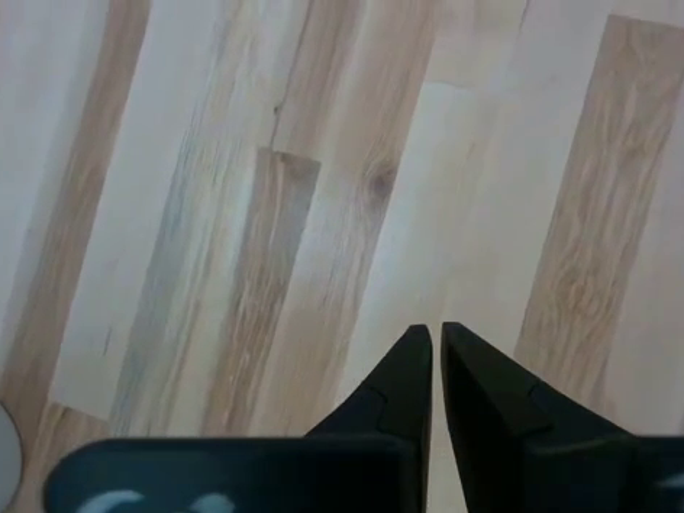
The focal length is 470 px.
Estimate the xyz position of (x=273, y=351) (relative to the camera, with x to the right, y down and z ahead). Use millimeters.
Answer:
(-39, 55, 276)

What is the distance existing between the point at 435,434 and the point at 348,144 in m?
0.17

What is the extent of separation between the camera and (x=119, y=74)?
0.31 metres

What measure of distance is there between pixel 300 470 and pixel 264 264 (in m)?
0.25

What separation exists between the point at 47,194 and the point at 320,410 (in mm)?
220

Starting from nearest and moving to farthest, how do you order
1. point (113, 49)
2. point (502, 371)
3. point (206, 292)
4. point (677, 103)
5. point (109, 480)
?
point (109, 480) < point (502, 371) < point (677, 103) < point (206, 292) < point (113, 49)

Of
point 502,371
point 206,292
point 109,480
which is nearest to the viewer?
point 109,480

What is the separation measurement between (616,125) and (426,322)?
146 mm

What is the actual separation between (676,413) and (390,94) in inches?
9.02

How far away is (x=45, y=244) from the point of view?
0.32m

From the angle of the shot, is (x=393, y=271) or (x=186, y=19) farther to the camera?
(x=186, y=19)

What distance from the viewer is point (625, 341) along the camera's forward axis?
230mm

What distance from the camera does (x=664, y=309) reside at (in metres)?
0.23

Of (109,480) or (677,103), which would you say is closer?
(109,480)

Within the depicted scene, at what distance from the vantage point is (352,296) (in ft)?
0.87

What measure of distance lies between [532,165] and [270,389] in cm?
19.4

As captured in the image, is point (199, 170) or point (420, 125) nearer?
point (420, 125)

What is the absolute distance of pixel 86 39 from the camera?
0.31m

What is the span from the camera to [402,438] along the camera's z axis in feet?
0.19

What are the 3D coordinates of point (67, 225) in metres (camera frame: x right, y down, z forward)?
(-0.171, -0.019, 0.311)

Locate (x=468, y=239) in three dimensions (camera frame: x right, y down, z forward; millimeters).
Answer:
(70, -9, 252)

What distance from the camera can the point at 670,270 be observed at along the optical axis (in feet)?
0.74

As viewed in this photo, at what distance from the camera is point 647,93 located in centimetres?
23.2
